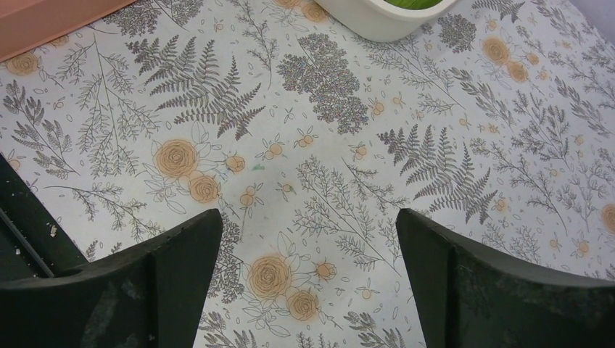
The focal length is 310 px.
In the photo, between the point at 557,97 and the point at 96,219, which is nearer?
the point at 96,219

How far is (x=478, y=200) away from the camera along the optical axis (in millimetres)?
360

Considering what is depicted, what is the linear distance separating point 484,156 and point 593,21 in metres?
0.316

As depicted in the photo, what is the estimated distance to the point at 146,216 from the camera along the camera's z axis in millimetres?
290

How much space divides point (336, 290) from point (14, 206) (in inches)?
11.83

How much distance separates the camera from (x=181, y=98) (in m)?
0.323

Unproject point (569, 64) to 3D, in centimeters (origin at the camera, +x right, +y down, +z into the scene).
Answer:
(36.8, -16.0, 44.1)

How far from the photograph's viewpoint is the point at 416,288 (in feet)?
0.408

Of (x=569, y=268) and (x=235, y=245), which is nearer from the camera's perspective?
(x=235, y=245)

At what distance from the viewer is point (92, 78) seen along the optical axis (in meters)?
0.311

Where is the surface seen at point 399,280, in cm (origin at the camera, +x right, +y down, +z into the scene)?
(9.2, 10.6, 32.1)

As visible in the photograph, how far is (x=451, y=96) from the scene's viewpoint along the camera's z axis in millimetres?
388

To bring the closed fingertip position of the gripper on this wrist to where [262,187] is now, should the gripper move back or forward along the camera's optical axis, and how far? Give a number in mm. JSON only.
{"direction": "forward", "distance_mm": 168}

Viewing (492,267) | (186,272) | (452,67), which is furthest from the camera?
(452,67)

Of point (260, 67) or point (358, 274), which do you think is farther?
point (260, 67)

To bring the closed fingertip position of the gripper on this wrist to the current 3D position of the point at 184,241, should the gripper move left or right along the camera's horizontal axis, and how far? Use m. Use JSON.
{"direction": "left", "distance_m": 0.043}

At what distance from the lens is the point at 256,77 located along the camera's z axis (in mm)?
344

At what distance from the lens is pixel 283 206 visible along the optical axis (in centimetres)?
31.6

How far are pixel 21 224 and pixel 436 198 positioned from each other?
15.84 inches

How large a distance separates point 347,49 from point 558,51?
0.319 meters

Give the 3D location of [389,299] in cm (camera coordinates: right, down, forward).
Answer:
(8.0, 12.2, 31.4)

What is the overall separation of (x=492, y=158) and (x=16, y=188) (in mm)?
495

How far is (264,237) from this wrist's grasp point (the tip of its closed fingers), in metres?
0.167

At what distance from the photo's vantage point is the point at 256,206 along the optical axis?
311 millimetres

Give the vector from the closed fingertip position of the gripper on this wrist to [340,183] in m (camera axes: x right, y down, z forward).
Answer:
(0.033, -0.012, 0.184)

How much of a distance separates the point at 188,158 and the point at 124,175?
0.060 meters

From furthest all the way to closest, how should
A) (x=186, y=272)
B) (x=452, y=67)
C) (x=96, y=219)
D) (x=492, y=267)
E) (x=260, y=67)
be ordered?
1. (x=452, y=67)
2. (x=260, y=67)
3. (x=96, y=219)
4. (x=186, y=272)
5. (x=492, y=267)
